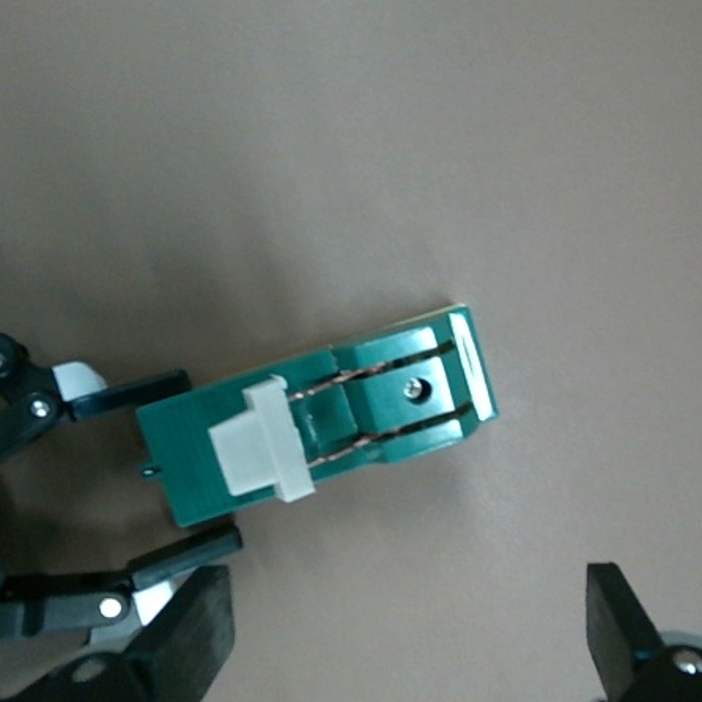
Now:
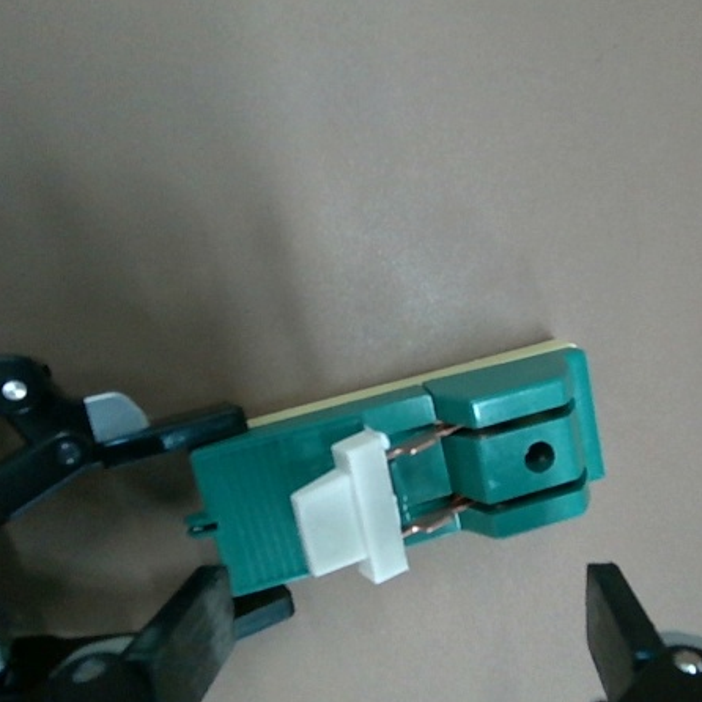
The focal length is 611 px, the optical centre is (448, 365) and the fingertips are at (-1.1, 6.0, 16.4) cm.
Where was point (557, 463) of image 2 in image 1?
[435, 396]
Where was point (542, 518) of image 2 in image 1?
[426, 444]
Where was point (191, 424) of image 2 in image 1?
[141, 385]
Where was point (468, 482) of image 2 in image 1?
[364, 419]
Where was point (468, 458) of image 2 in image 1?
[361, 398]
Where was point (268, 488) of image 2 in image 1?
[199, 433]
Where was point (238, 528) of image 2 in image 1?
[177, 468]
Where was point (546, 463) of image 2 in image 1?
[425, 396]
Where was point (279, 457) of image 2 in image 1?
[207, 407]
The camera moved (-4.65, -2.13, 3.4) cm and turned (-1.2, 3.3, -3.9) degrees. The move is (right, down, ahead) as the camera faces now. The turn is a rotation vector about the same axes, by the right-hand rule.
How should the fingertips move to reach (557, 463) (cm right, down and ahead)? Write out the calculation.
Same point in image 1: (435, 396)
Lens distortion: small
Corrected for the turn = (435, 396) rotated by (1.2, -3.3, 3.9) degrees = (398, 381)
Disparity in x = 398 - 557 = -159 px
Pixels from centre = 398 - 448 = -50 px
Depth = (focal length * move right - pixels from centre * move ahead) / disparity = (611 * (-4.65) - (-50) * 3.4) / (-159) = (-2841.15 - (-170)) / (-159) = -2671.15 / (-159) = 16.8 cm
Right of the camera = (x - centre x) * depth / focal length = (557 - 448) * 16.8 / 611 = 3.0 cm
Down from the camera = (y - centre y) * depth / focal length = (463 - 365) * 16.8 / 611 = 2.7 cm
Offset = (right, down, depth) - fingertips = (3.0, 2.7, 16.8) - (-1.1, 6.0, 16.4) = (4.1, -3.3, 0.4) cm
Between the fingers? no
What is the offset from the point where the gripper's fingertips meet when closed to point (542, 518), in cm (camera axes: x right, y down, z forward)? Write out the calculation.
Same point in image 1: (426, 444)
Lens distortion: small
Corrected for the turn = (426, 444) rotated by (1.2, -3.3, 3.9) degrees = (386, 428)
Disparity in x = 386 - 542 = -156 px
Pixels from centre = 386 - 448 = -62 px
Depth = (focal length * move right - pixels from centre * move ahead) / disparity = (611 * (-4.65) - (-62) * 3.4) / (-156) = (-2841.15 - (-210.8)) / (-156) = -2630.35 / (-156) = 16.9 cm
Right of the camera = (x - centre x) * depth / focal length = (542 - 448) * 16.9 / 611 = 2.6 cm
Down from the camera = (y - centre y) * depth / focal length = (518 - 365) * 16.9 / 611 = 4.2 cm
Offset = (right, down, depth) - fingertips = (2.6, 4.2, 16.9) - (-1.1, 6.0, 16.4) = (3.7, -1.8, 0.5) cm
Between the fingers? maybe
